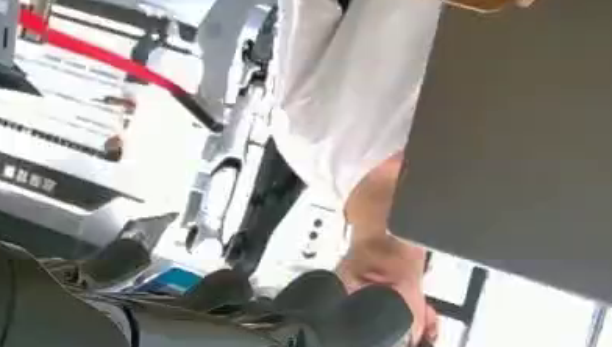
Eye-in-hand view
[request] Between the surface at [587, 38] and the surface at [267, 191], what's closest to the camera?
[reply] surface at [587, 38]
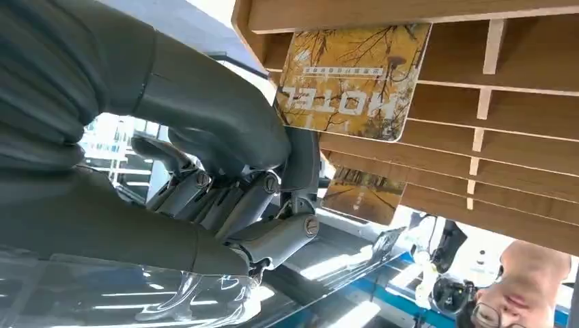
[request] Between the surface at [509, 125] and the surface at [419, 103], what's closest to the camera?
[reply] surface at [509, 125]
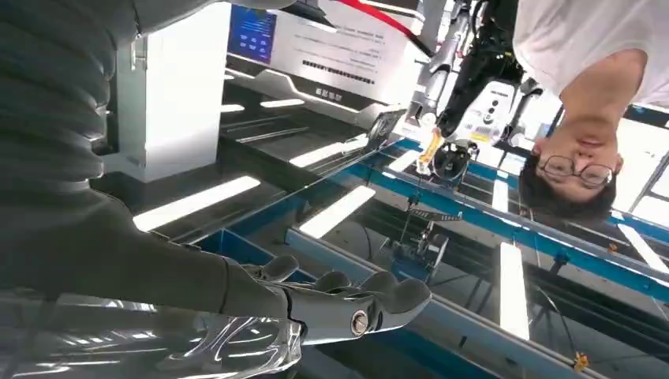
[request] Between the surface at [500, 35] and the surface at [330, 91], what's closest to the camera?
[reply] surface at [500, 35]
